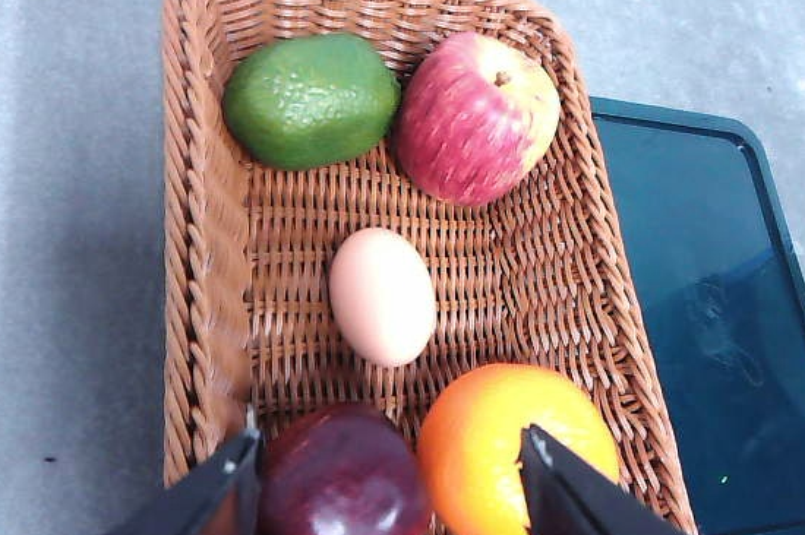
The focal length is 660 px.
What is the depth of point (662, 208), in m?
0.411
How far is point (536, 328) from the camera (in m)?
0.321
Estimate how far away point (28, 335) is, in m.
0.261
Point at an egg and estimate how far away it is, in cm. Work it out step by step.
Position in the image: (382, 296)
Edges: (367, 229), (398, 366)
Apparent span = sqrt((398 - 367)^2 + (366 - 229)^2) = 140 px
True span ≈ 5.9 cm
Depth = focal length * true span / apparent span = 660 * 5.9 / 140 = 27.8 cm
